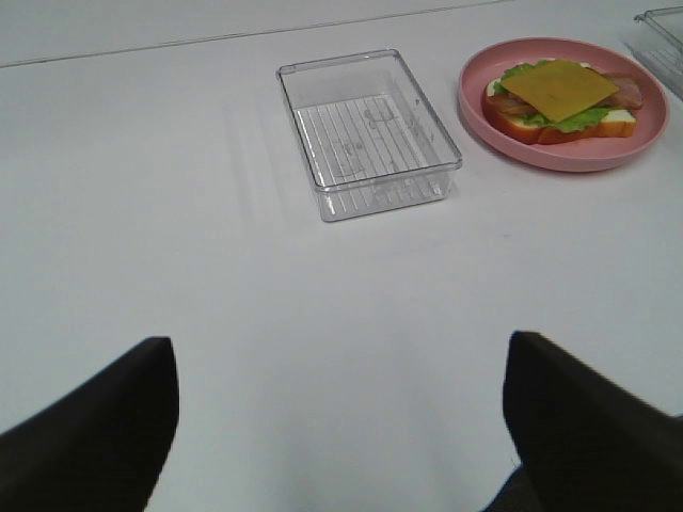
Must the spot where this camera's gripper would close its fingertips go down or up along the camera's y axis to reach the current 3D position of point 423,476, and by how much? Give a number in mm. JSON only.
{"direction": "down", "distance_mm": 122}

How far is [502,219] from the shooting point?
0.477 meters

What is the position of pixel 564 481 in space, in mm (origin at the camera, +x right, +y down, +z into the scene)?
(40, 45, 95)

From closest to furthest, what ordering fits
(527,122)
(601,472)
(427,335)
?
(601,472) < (427,335) < (527,122)

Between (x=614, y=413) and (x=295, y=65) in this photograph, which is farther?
(x=295, y=65)

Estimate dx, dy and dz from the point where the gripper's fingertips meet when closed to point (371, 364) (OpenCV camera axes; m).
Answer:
(0.024, 0.065, 0.264)

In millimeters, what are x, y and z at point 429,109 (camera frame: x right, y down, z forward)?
(85, -117, 501)

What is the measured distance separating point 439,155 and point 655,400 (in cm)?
26.0

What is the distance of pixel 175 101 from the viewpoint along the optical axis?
0.592m

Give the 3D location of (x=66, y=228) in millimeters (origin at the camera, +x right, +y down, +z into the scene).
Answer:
(-242, -3, 471)

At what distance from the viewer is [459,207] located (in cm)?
48.7

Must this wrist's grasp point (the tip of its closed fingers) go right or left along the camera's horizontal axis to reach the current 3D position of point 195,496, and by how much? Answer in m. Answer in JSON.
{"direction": "left", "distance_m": 0.089}

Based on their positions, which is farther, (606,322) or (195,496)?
(606,322)

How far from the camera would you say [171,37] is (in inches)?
26.76

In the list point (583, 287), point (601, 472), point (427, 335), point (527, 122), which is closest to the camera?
point (601, 472)

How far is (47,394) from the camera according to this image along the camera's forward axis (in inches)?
14.60

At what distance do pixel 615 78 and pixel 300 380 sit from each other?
1.524ft

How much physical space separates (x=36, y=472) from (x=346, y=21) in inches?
27.99

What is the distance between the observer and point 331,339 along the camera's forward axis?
39.8cm

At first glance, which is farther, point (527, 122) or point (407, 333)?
point (527, 122)

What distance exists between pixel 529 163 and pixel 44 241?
17.71 inches

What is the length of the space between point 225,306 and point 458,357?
0.600 ft

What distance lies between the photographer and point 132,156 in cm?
53.3

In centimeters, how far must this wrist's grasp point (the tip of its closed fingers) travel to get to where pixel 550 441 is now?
4.5

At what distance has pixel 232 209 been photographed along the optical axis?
0.485m

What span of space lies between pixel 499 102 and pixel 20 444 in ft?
1.759

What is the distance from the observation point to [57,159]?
52.9cm
